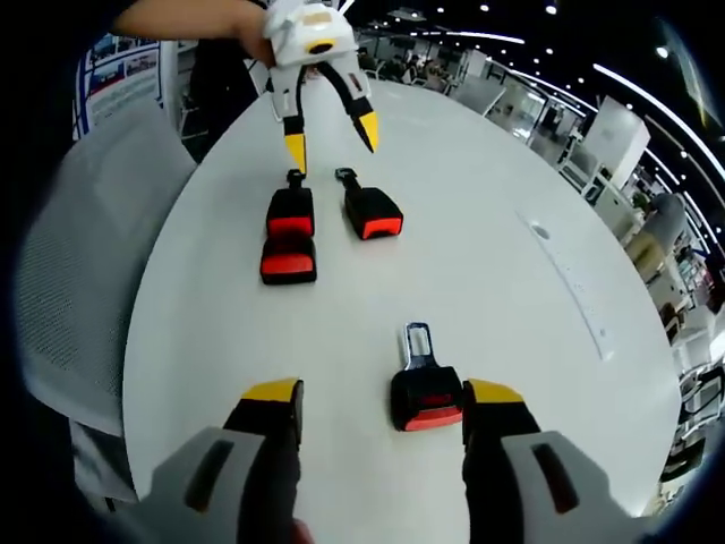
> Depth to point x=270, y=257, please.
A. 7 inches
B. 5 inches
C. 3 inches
A
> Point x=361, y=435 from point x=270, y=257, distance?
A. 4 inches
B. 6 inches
B
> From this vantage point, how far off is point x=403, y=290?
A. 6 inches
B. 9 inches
B
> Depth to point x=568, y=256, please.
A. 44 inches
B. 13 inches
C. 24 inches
B
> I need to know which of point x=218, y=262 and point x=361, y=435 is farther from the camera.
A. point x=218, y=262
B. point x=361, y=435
A
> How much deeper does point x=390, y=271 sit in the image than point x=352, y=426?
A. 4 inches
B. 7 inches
A
